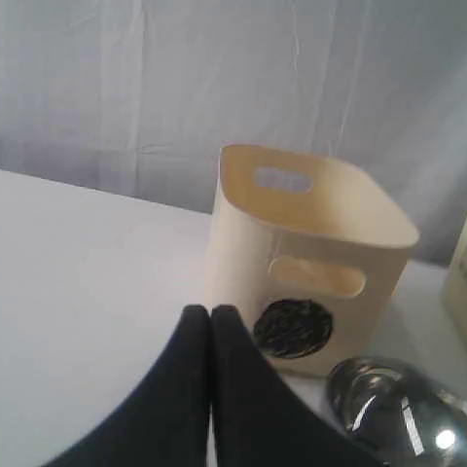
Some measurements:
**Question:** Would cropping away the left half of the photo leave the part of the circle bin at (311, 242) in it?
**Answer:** yes

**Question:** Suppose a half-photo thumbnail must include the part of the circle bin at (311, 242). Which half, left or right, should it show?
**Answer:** right

